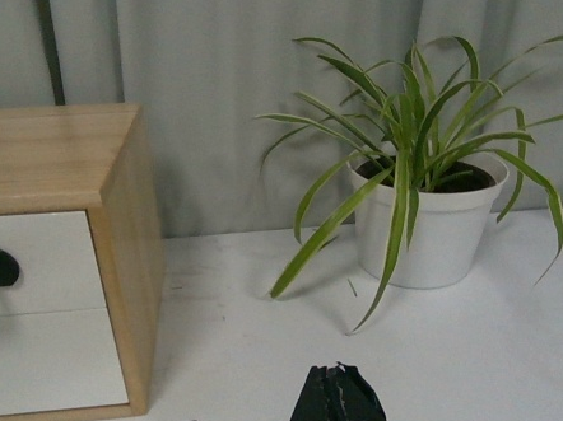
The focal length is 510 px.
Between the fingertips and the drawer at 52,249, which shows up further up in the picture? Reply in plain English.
The drawer at 52,249 is further up in the picture.
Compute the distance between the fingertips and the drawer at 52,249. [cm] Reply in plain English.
I estimate 30.7 centimetres.
